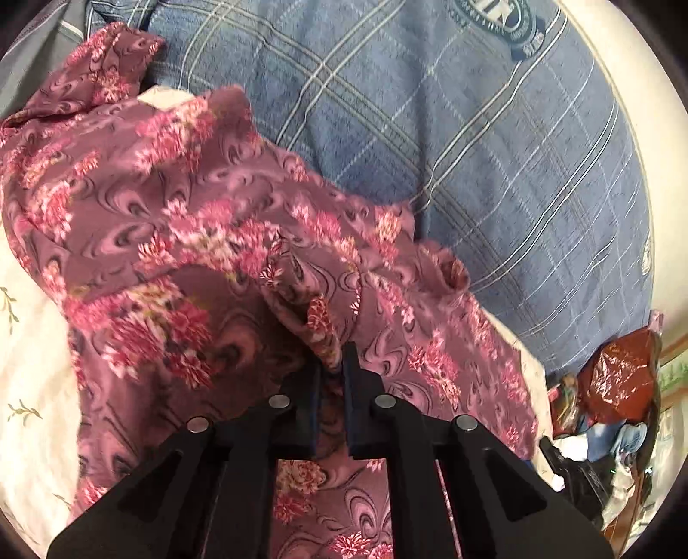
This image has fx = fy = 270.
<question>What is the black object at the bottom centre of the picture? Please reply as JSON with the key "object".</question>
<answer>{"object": "gripper"}</answer>
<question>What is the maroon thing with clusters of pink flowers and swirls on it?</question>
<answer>A piece of floral fabric</answer>
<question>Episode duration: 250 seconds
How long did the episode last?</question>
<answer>The episode lasted 250 seconds.</answer>
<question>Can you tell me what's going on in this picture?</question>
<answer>A black gripper is pinching a fold of maroon floral fabric that lies on a cream cloth, with a blue plaid item behind it and some clutter at the right.</answer>
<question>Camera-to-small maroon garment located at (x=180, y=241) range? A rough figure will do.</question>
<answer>111 millimeters</answer>
